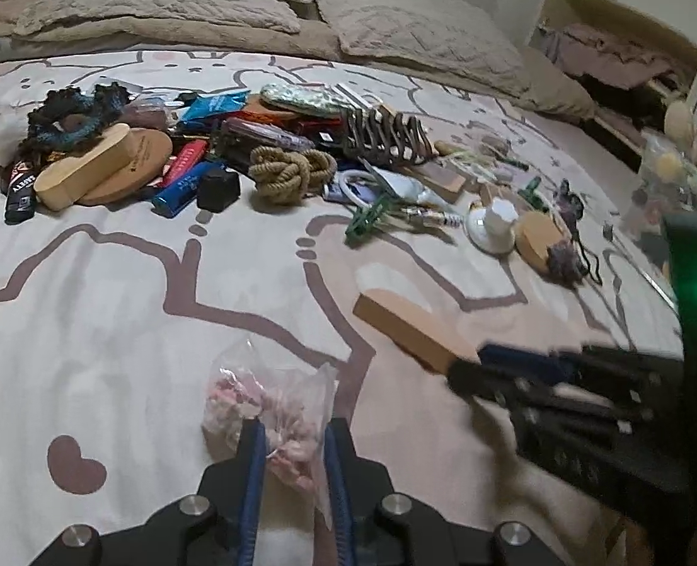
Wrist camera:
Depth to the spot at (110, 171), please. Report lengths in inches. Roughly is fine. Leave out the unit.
10

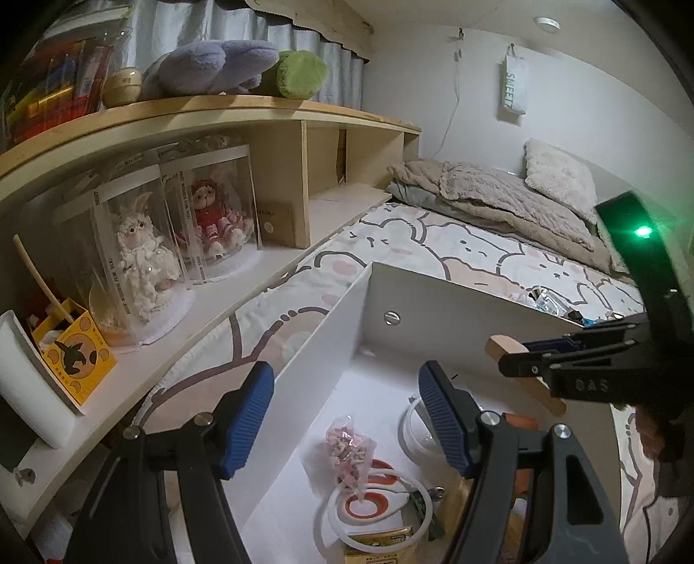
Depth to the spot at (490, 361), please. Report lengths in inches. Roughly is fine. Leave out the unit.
11

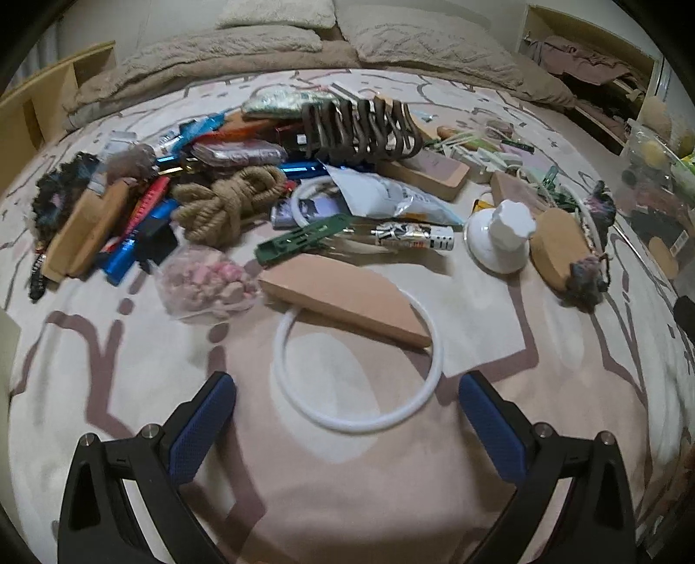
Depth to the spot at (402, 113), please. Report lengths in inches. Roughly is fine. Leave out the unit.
7

